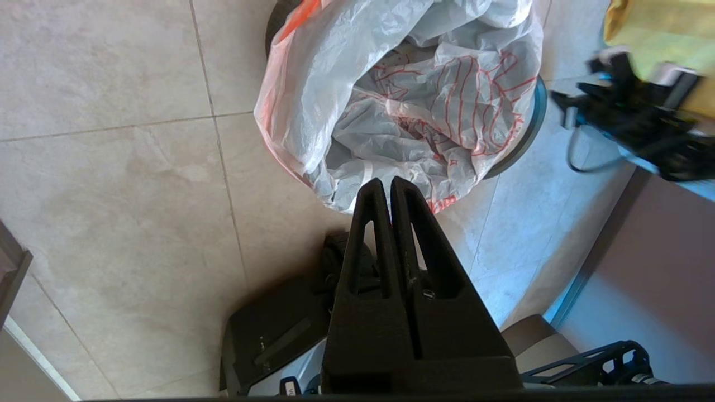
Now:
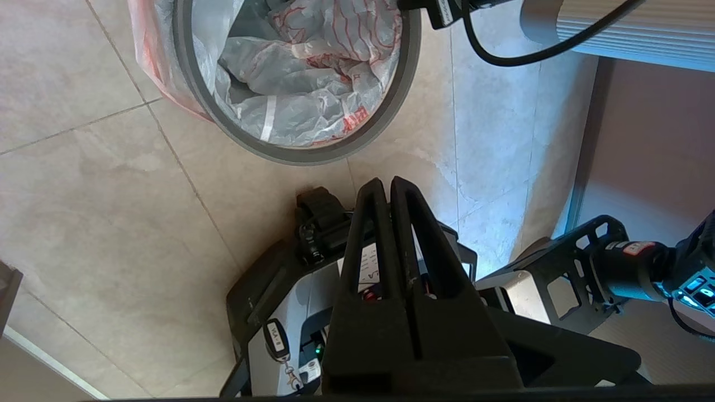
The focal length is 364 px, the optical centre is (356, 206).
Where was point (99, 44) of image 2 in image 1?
[188, 50]
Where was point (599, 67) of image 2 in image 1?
[636, 173]
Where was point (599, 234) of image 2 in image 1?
[625, 360]
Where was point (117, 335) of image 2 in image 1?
[106, 333]
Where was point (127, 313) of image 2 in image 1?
[123, 313]
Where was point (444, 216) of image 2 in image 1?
hidden
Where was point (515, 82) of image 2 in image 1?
[559, 169]
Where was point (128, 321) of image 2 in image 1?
[122, 321]
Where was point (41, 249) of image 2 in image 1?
[60, 236]
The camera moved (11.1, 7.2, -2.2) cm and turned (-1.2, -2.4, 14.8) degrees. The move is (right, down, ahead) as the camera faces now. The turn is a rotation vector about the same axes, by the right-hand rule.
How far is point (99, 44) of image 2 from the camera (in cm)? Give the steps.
In image 1: (188, 50)
Lens distortion: small
Without the rotation = (188, 50) rotated by (1.2, 2.4, -14.8) degrees = (170, 90)
Shift in x = 170 - 99 = 71 px
Pixels from centre = 170 - 356 = -186 px
Depth = (focal length × move right - pixels from centre × move ahead) / shift = (364 × 11.1 - (-186) × (-2.2)) / 71 = (4040.4 - 409.2) / 71 = 3631.2 / 71 = 51.1 cm
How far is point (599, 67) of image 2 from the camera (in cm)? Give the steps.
In image 1: (636, 173)
Lens distortion: small
Without the rotation = (636, 173) rotated by (1.2, 2.4, -14.8) degrees = (643, 89)
Shift in x = 643 - 599 = 44 px
Pixels from centre = 643 - 356 = 287 px
Depth = (focal length × move right - pixels from centre × move ahead) / shift = (364 × 11.1 - 287 × (-2.2)) / 44 = (4040.4 - (-631.4)) / 44 = 4671.8 / 44 = 106.2 cm
